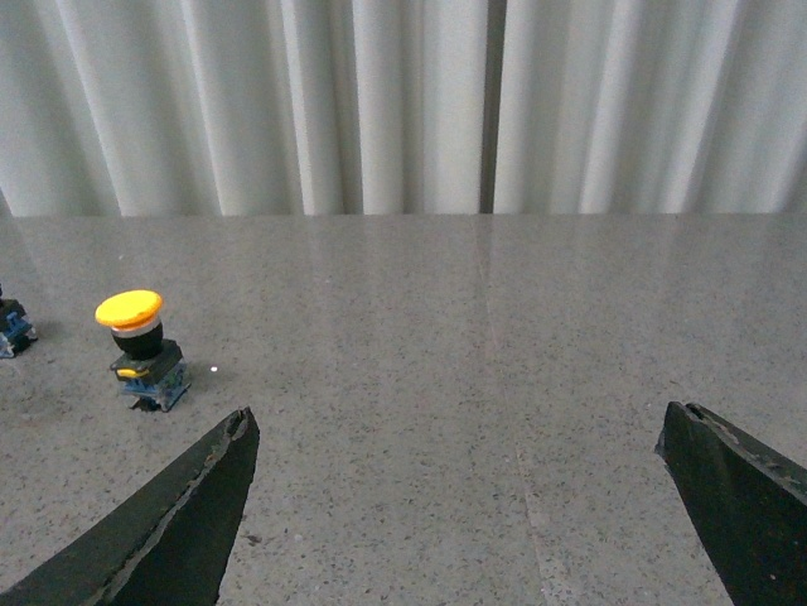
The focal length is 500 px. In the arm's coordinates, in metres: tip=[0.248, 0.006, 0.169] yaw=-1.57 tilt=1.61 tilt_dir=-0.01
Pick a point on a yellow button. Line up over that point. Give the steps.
Yellow button: pixel (130, 309)
Going straight down, the gripper lands: below the picture
Gap right in the picture ≈ -0.182 m
Gap up in the picture ≈ 0.199 m
Picture right, in the arm's axes = (cos(yaw), sin(yaw)) = (cos(-1.57), sin(-1.57)) = (0.001, -1.000)
Picture up, in the arm's axes = (-sin(yaw), cos(yaw)) = (1.000, 0.001)
Move = gap right · picture right + gap up · picture up = -0.182 · (0.001, -1.000) + 0.199 · (1.000, 0.001) = (0.199, 0.182) m
Target = tip + move = (0.248, 0.006) + (0.199, 0.182) = (0.447, 0.188) m
Length of the move = √(0.199² + 0.182²) = 0.270 m
Lined up before the move (within 0.02 m)? 0.270 ≥ 0.02, so no
